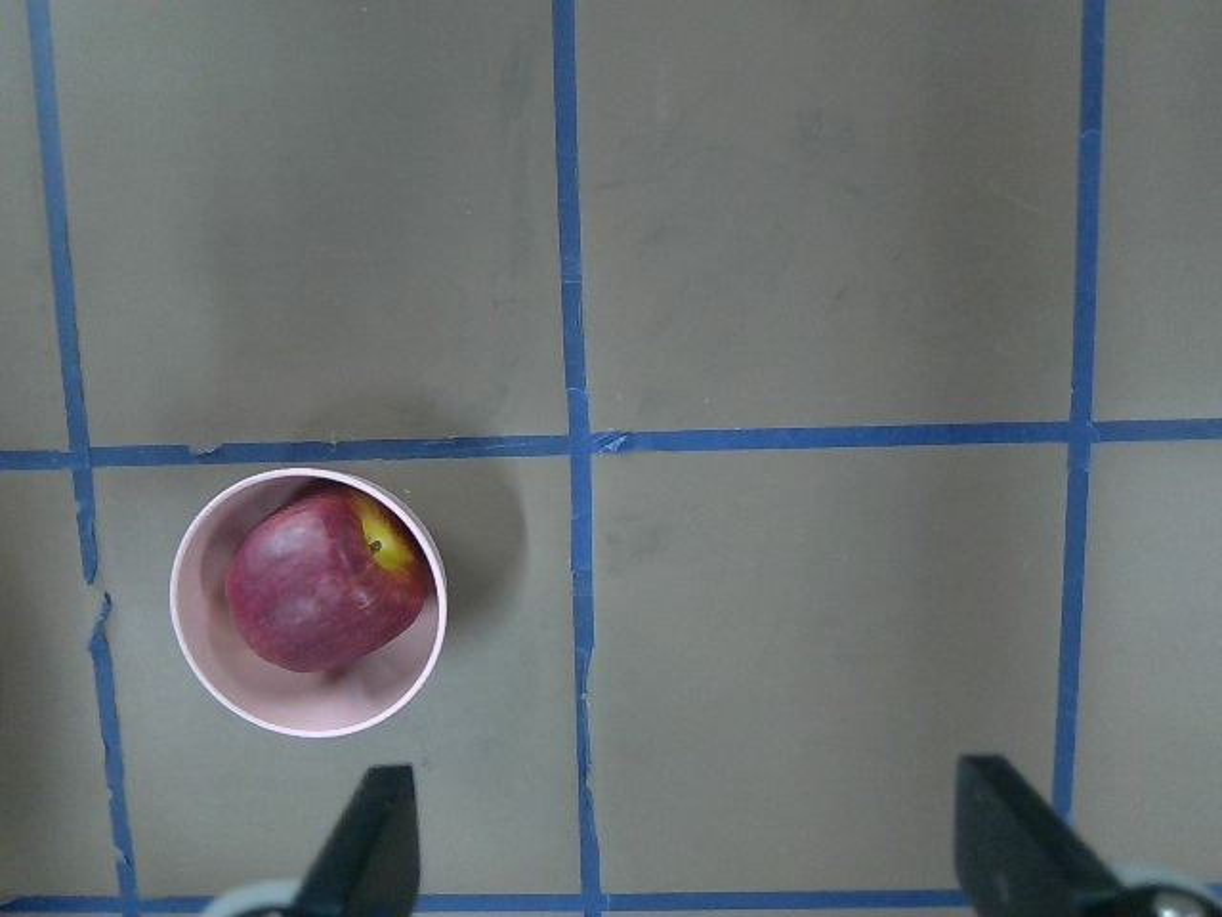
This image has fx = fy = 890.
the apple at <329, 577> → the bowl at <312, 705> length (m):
0.070
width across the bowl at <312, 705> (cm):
11.6
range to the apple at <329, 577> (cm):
37.1
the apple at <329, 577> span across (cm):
8.2
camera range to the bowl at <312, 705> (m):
0.399
